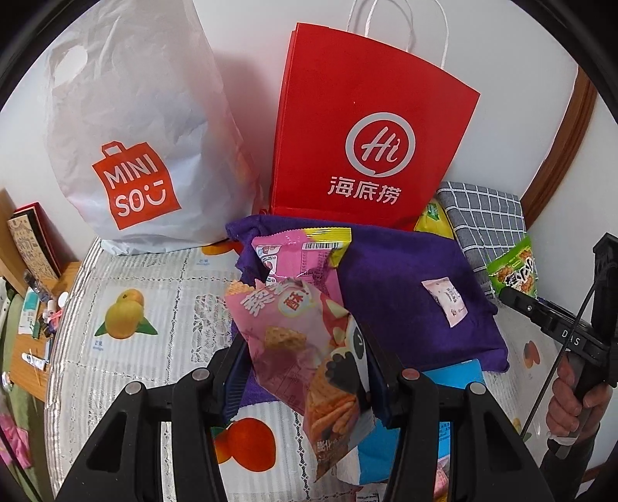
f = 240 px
What's the camera's distance to the spot at pixel (198,148)? Answer in cm. Just the number.
Answer: 17.7
What's the camera's distance to the spot at pixel (126,285)? Answer in cm. Just the number.
Answer: 23.3
What's the camera's distance to the spot at pixel (300,418)? Answer in cm. Just the number.
Answer: 18.6
What's the camera's distance to the spot at pixel (319,318)? Answer in cm. Just the number.
Answer: 9.4
What's the camera's distance to the spot at pixel (342,386)? Answer in cm. Just the number.
Answer: 7.7
What's the camera's distance to the spot at pixel (399,198)? Answer in cm. Just the number.
Answer: 29.0
From this vantage point, how far off is the spot at pixel (388,321)? Answer in cm. Just the number.
Answer: 26.6
